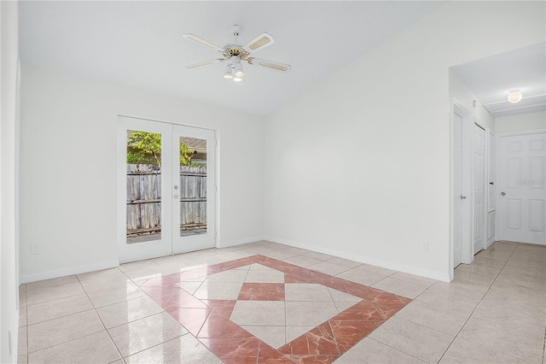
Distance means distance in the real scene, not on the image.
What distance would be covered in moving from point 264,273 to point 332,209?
1.64 m

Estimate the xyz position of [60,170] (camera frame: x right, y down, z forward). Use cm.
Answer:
(-271, -15, 360)

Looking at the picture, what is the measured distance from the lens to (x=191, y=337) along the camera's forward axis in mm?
2236

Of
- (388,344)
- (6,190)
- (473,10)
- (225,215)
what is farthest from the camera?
(225,215)

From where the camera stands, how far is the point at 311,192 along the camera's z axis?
5094mm

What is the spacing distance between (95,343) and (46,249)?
2.04 m

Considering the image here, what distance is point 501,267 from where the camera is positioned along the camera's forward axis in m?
4.00

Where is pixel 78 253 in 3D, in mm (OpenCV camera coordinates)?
(-2573, 944, 3748)

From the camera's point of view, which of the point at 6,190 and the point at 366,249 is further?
the point at 366,249

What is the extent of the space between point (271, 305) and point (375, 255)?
6.73 feet

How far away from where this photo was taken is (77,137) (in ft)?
12.2

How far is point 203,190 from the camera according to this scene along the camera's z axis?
517cm

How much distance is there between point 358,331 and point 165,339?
5.09 feet

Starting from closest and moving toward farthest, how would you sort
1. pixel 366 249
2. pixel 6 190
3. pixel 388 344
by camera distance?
pixel 6 190
pixel 388 344
pixel 366 249

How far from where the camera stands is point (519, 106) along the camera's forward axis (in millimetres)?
5090

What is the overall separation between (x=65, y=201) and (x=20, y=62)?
1.69 metres

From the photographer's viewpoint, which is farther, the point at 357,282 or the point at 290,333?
the point at 357,282

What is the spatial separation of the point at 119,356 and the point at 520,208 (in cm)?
702

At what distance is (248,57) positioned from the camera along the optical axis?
3.10 m

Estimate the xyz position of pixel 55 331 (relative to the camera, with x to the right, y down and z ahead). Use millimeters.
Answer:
(-1799, 1229, 2334)

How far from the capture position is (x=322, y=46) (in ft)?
12.9

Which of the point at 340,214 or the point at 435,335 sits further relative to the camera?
the point at 340,214

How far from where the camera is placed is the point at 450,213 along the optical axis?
11.4 feet
